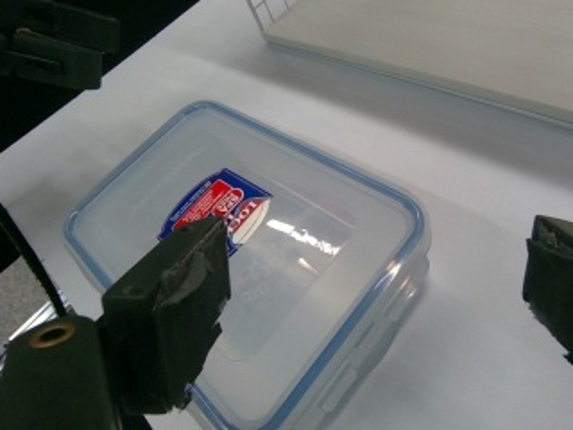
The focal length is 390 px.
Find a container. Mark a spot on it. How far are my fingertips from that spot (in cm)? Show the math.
Where the fingertips would meet: at (374, 237), depth ≈ 11.2 cm
Container: at (328, 240), depth ≈ 17.2 cm
Forward = object depth − fingertip depth = 17.2 − 11.2 = 6.0 cm
Right of the fingertips ≈ -1.5 cm
Down from the fingertips ≈ 0.5 cm
Straight-line distance = √(forward² + right² + down²) = √(6.0² + (-1.5)² + 0.5²) = 6.2 cm
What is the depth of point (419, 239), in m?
0.163
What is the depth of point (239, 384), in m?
0.150
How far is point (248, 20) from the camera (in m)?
0.440
